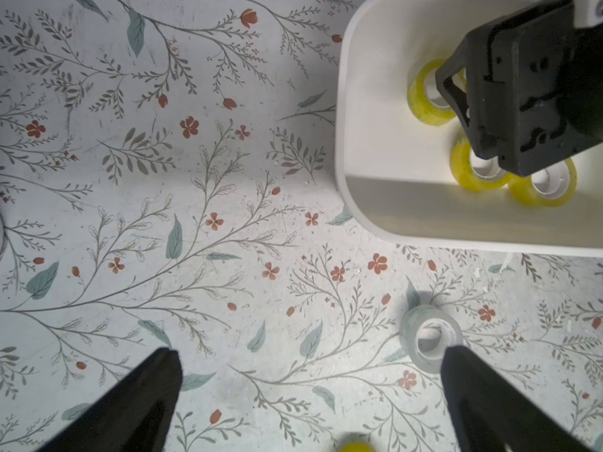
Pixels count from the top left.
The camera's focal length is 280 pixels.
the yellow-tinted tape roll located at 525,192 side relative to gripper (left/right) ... right
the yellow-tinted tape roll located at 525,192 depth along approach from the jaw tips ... 15.4 cm
